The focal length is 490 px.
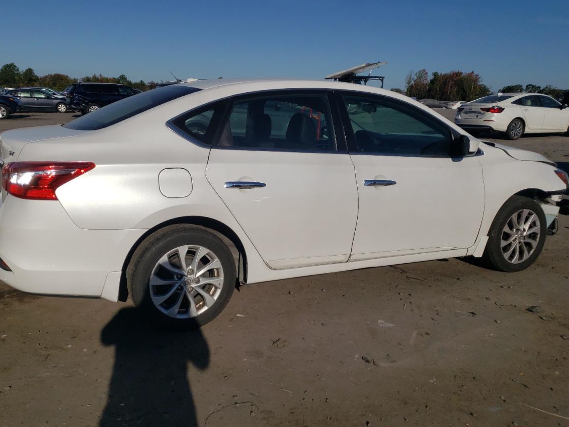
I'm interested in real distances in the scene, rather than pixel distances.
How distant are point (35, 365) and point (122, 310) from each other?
875 millimetres

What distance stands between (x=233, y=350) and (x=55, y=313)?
1492mm

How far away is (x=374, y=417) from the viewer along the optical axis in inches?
108

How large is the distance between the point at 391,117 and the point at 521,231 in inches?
68.8

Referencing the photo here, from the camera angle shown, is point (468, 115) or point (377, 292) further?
point (468, 115)

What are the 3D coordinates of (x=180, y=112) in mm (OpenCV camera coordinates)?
(-727, -707, 3456)

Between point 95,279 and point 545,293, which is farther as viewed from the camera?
point 545,293

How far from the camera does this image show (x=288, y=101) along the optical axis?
12.6 ft

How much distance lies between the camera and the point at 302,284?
14.9 ft

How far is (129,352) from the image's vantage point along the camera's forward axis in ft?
10.8

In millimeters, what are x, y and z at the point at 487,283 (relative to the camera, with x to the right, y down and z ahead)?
(1888, 655, 4657)

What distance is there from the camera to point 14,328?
352cm

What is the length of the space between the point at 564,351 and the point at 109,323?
3.29 m

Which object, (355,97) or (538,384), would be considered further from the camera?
(355,97)

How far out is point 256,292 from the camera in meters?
4.38

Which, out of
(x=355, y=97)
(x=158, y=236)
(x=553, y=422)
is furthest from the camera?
(x=355, y=97)

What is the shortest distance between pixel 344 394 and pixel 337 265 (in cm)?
124

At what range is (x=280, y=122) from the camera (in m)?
3.83

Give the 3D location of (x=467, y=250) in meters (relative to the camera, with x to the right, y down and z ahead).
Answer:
(1.67, 0.33, 4.55)

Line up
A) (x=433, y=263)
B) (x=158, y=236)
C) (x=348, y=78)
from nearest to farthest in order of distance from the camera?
1. (x=158, y=236)
2. (x=433, y=263)
3. (x=348, y=78)

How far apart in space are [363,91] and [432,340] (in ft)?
6.60

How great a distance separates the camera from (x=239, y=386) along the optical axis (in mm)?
2972

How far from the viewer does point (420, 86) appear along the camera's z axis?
6199cm
